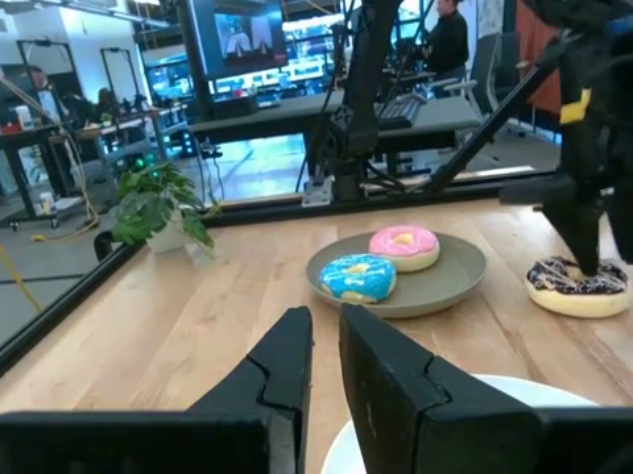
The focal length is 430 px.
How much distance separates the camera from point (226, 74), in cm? 122.1 cm
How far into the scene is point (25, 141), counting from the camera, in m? 3.398 m
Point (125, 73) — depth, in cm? 419.3 cm
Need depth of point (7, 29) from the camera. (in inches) 150.0 in
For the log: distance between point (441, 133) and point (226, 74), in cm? 62.7 cm
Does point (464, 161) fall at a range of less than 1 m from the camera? Yes
